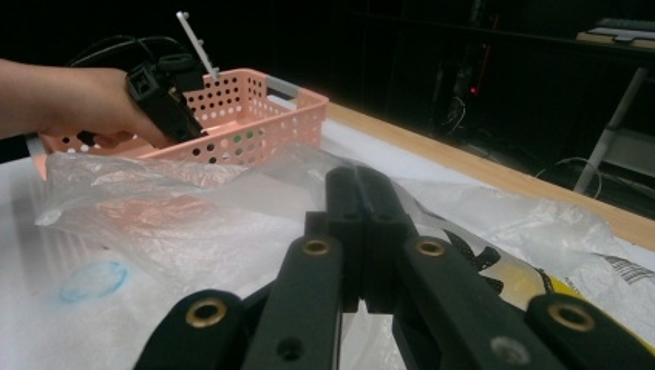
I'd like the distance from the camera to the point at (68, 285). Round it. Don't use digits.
twenty-seven centimetres

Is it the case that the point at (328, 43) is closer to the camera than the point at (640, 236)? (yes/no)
no

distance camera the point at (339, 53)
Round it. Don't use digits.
one hundred thirty-eight centimetres

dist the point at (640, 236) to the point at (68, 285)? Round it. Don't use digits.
fifty-four centimetres

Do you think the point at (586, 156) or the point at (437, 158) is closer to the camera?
the point at (437, 158)

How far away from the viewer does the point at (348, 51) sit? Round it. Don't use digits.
one hundred forty-two centimetres

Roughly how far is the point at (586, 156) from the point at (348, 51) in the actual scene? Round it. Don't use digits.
one hundred nine centimetres

